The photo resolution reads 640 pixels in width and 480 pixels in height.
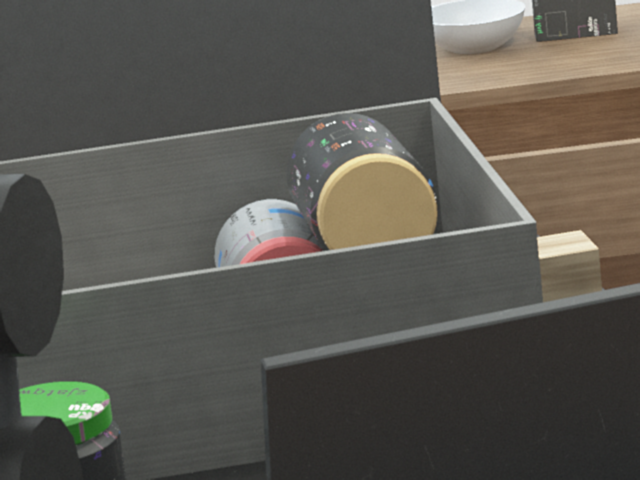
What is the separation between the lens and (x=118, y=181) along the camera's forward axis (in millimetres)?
1783

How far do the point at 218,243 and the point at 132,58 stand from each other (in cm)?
32.2

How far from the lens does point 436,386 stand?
1.174 meters

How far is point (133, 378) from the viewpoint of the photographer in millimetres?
1513

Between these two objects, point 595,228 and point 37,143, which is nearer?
point 37,143

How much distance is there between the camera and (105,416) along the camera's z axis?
1.384 metres

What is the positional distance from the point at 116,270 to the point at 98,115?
272mm

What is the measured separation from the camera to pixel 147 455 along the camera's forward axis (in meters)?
1.528

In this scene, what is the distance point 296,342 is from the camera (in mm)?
1522

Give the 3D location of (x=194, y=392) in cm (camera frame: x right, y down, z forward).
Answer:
(-7.2, 8.8, 152.1)

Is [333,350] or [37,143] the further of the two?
[37,143]

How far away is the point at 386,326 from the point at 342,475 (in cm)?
34.7

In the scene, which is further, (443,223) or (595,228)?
(595,228)

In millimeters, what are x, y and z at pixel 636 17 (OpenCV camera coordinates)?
(363, -255, 3020)

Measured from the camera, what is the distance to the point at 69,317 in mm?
1496

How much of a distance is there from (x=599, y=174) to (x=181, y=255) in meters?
0.904

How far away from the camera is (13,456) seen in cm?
115.1
